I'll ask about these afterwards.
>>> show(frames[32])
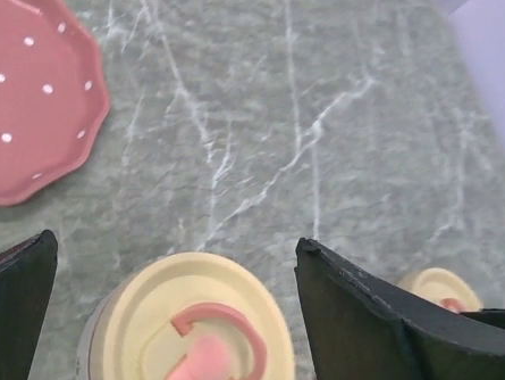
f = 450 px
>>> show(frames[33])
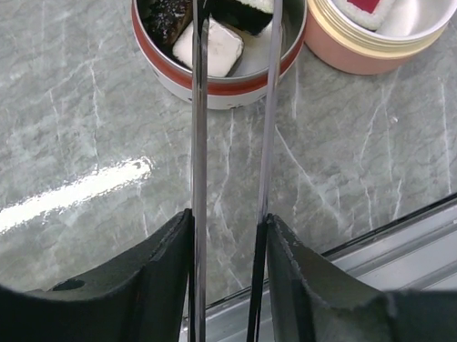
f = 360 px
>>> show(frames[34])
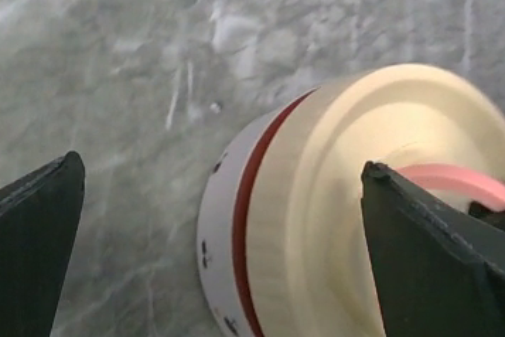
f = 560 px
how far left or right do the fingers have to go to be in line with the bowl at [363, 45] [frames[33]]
It's 86 mm right.

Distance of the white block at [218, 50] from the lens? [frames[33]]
Somewhere near 246 mm.

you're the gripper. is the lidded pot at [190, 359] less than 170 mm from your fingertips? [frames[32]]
Yep

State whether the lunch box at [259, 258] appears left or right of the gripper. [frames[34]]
Pretty sure it's right.

